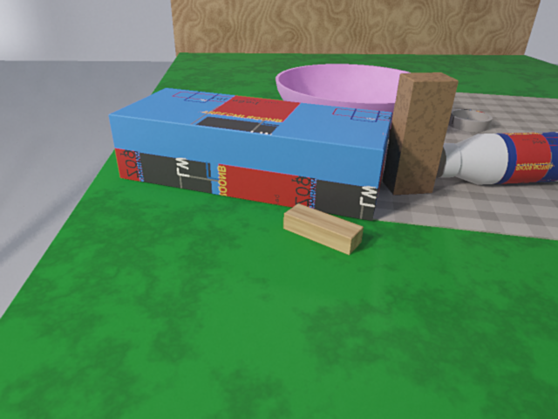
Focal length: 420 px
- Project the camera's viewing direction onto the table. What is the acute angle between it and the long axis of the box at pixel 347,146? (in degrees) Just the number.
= 74
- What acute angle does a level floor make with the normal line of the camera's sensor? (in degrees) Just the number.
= 30
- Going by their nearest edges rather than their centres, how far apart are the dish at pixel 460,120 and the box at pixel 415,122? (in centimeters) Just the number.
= 16.5
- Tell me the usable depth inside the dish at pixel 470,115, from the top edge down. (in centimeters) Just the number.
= 1.0
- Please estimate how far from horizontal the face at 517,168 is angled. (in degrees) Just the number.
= 90
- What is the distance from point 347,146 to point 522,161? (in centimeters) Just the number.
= 16.7
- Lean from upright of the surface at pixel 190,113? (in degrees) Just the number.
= 90
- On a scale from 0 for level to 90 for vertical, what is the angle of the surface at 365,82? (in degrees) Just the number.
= 56
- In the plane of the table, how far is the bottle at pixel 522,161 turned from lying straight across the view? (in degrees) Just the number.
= 7
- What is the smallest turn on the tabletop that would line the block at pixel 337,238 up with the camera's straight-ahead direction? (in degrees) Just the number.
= 55
